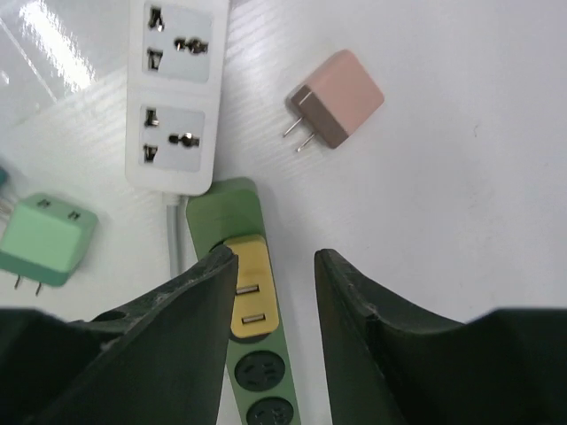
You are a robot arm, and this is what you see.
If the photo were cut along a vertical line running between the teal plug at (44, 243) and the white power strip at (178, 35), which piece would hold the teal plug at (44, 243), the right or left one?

left

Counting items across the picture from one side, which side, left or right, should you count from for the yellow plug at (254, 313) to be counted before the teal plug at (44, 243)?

right

